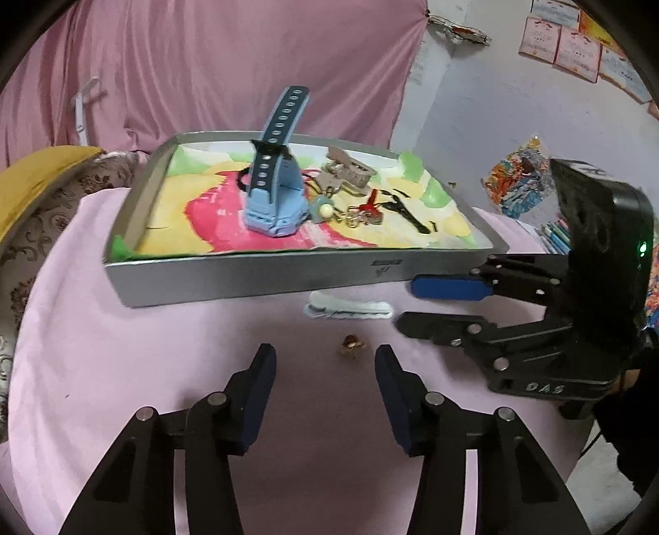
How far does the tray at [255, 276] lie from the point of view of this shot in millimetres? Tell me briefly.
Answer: Roughly 131 mm from the viewpoint.
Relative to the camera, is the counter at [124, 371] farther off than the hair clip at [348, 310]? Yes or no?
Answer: No.
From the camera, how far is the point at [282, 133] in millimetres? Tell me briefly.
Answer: It's roughly 133 mm from the lens.
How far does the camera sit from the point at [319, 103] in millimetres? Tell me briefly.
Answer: 923 mm, roughly.
